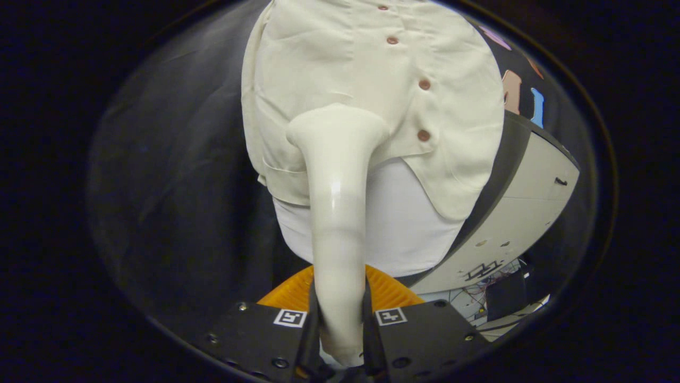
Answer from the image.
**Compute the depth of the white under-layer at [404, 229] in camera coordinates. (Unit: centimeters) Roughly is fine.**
Looks like 28 cm.

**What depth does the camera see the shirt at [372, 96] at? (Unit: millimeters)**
Its depth is about 171 mm.

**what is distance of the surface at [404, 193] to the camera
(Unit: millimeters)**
Around 247 mm.

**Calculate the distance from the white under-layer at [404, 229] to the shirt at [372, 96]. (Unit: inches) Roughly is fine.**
I get 9 in.

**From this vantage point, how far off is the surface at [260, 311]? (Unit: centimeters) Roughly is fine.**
6 cm.

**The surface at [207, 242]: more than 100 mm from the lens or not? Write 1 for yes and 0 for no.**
1

